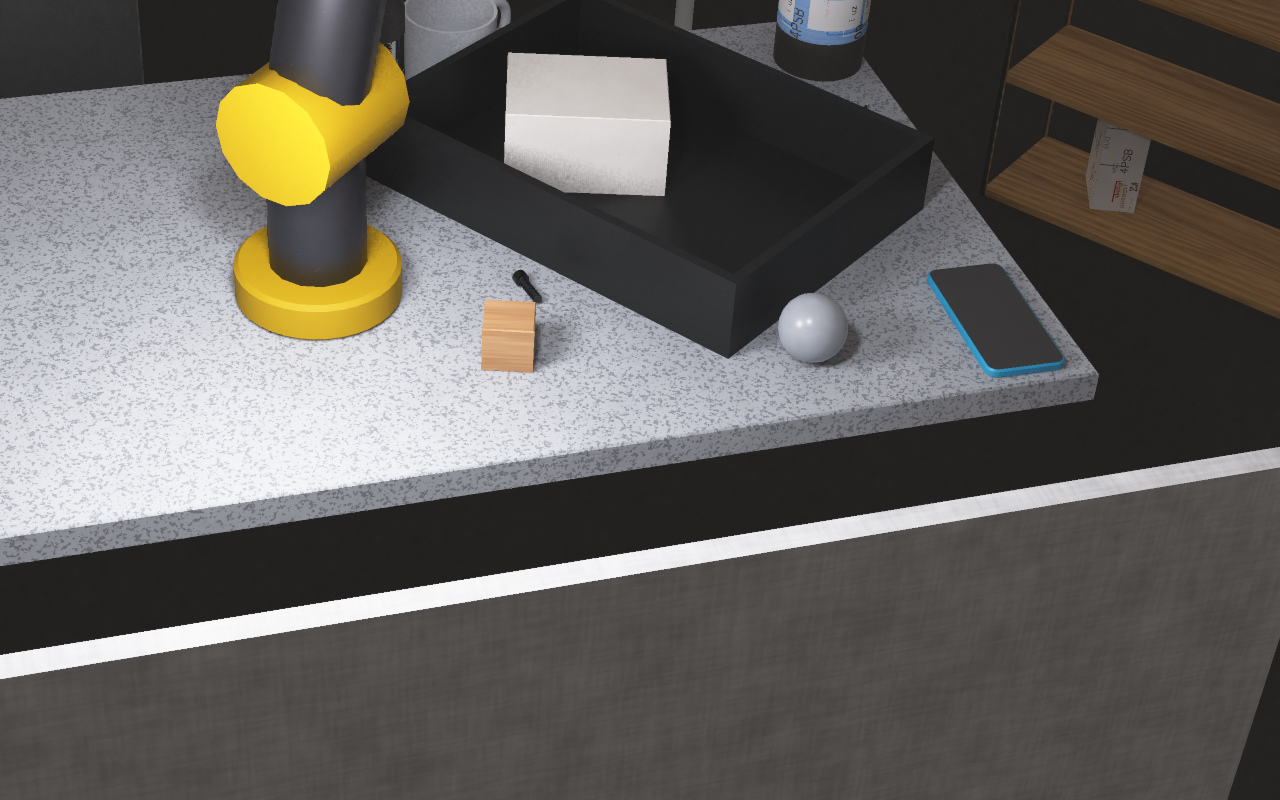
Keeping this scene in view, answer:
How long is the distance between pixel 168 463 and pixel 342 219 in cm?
24.5

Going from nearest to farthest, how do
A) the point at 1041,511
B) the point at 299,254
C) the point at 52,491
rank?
the point at 1041,511, the point at 52,491, the point at 299,254

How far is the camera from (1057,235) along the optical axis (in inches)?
135.28

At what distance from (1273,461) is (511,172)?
68.9cm

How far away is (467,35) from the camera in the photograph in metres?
2.12

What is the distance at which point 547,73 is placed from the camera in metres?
2.06

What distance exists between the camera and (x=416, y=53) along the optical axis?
7.030 ft

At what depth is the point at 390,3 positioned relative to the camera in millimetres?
2006

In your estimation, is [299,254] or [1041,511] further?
[299,254]

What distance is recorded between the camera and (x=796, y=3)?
86.90 inches

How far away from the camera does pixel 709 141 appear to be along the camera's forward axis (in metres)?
2.14

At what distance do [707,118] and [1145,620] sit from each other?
0.73 m

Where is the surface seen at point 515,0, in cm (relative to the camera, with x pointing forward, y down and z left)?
(389.4, -67.2, 20.9)

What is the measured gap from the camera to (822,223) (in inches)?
75.62

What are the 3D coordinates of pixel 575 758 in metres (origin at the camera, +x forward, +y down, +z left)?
(1.555, 0.241, 0.043)

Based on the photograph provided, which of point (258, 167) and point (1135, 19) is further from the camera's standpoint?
point (1135, 19)

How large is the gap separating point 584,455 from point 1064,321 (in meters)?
1.62
